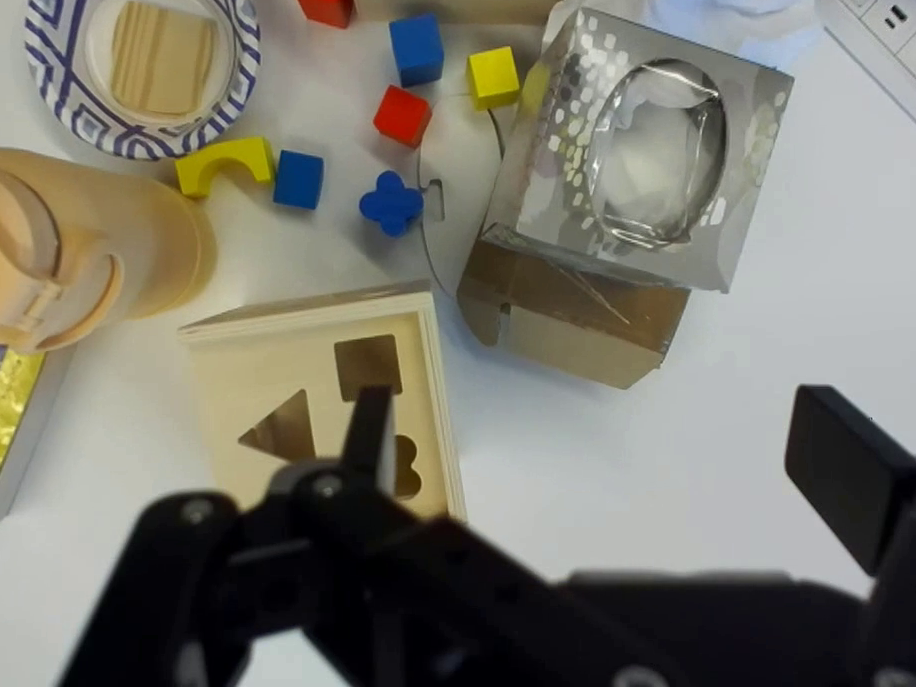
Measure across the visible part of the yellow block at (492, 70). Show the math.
Actual span ~ 3.7 cm
Edge pixels: (488, 50), (499, 106)
Span in the image = sqrt((499 - 488)**2 + (106 - 50)**2) = 57 px
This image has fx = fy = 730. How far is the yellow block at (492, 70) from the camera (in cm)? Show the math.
Distance = focal length * actual span / span in the image = 730 * 3.7 / 57 = 47.4 cm
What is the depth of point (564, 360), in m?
0.52
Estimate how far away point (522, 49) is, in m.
0.53
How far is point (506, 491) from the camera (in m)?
0.56
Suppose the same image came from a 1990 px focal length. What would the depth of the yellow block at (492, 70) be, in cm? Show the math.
Distance = focal length * actual span / span in the image = 1990 * 3.7 / 57 = 129.2 cm
